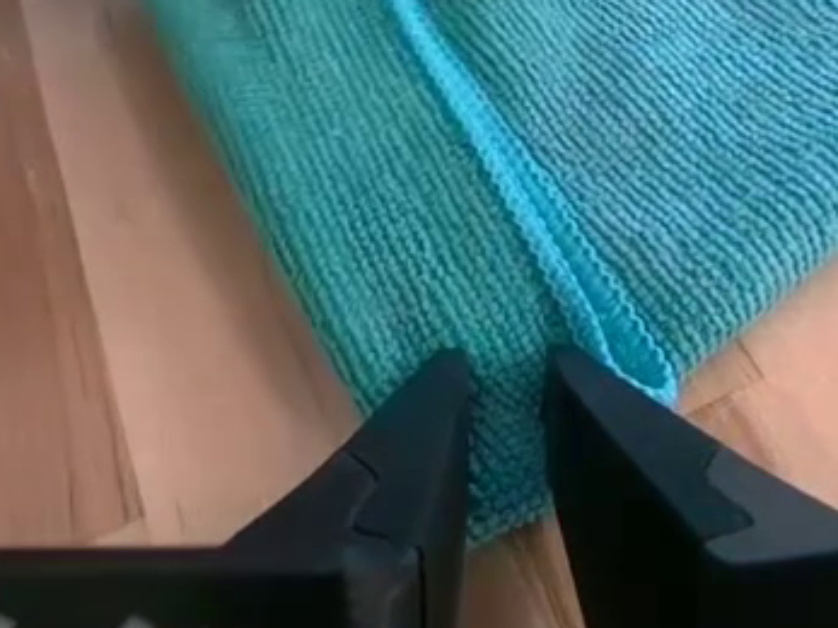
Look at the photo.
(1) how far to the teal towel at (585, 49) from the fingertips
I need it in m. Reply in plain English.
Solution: Distance from the fingertips to the teal towel at (585, 49): 0.057m.
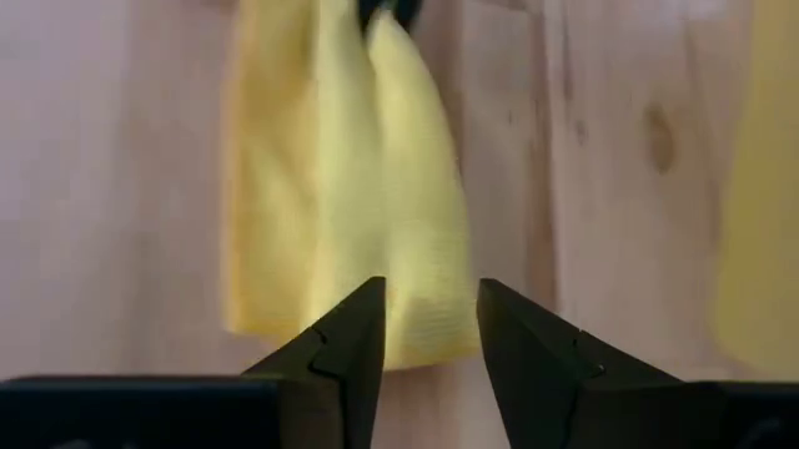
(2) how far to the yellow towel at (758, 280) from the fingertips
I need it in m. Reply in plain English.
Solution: Distance from the fingertips to the yellow towel at (758, 280): 0.188m.
